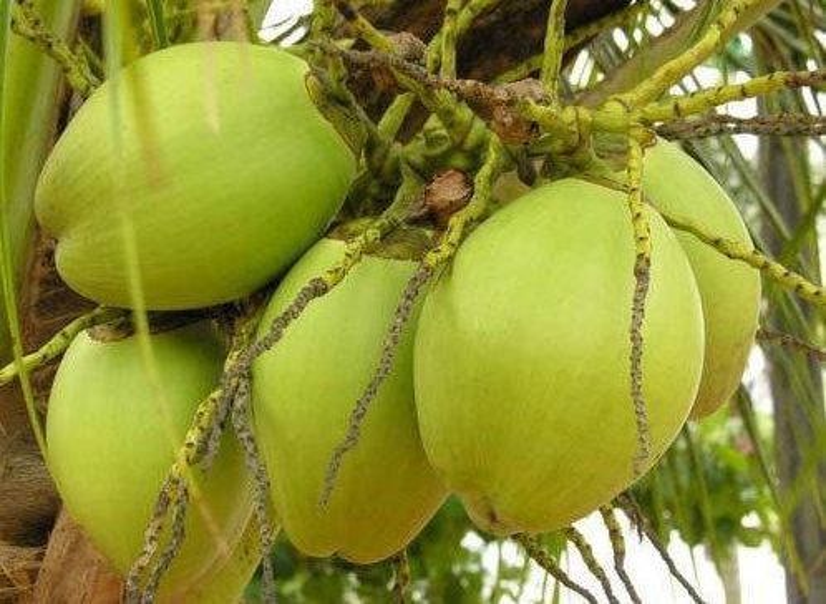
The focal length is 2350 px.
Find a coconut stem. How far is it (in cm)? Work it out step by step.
Position in the image: (408, 302)
Edge pixels: (319, 501), (498, 140)
Span in pixels = sqrt((498 - 319)^2 + (501 - 140)^2) = 403 px
Physical span: about 25.6 cm
Depth = focal length * physical span / span in pixels = 2350 * 25.6 / 403 = 149.3 cm
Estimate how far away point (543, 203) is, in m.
1.511
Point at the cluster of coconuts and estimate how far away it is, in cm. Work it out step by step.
Position in the image: (460, 360)
Edge pixels: (62, 276), (738, 380)
Span in pixels = sqrt((738 - 62)^2 + (380 - 276)^2) = 684 px
Physical span: about 45.0 cm
Depth = focal length * physical span / span in pixels = 2350 * 45.0 / 684 = 154.6 cm
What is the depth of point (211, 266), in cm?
156.5
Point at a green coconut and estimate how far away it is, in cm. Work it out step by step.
Position in the image: (551, 359)
Edge pixels: (495, 531), (607, 189)
Span in pixels = sqrt((607 - 495)^2 + (531 - 189)^2) = 360 px
Physical span: about 22.5 cm
Depth = focal length * physical span / span in pixels = 2350 * 22.5 / 360 = 146.9 cm
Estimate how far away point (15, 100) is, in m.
1.787
